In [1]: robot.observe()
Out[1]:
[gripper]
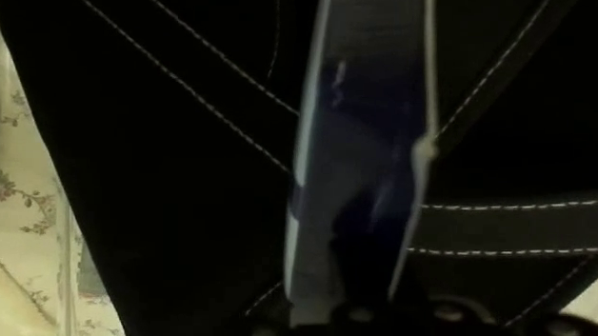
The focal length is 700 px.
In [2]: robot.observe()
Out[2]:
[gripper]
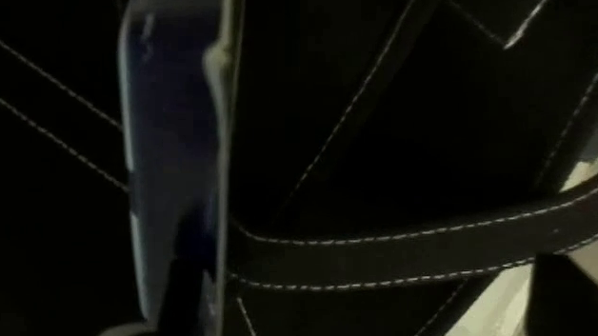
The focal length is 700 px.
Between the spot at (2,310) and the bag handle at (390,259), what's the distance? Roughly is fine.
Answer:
I'd say 0.20 metres.
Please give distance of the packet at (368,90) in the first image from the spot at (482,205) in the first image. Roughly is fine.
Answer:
Roughly 0.14 metres.
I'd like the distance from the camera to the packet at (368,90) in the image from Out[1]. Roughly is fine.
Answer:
Estimated at 0.13 metres.
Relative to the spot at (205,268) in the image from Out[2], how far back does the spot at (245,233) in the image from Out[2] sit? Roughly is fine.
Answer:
That's about 0.11 metres.
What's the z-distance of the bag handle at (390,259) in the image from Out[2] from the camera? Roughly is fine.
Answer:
Looks like 0.26 metres.
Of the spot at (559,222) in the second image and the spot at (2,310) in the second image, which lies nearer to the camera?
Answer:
The spot at (559,222) in the second image.
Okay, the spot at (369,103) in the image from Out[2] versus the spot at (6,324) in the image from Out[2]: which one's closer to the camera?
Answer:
I'd say the spot at (369,103) in the image from Out[2].
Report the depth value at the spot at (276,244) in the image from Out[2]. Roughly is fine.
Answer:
Around 0.26 metres.
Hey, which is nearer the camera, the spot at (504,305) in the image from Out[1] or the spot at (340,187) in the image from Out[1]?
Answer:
The nearer one is the spot at (340,187) in the image from Out[1].
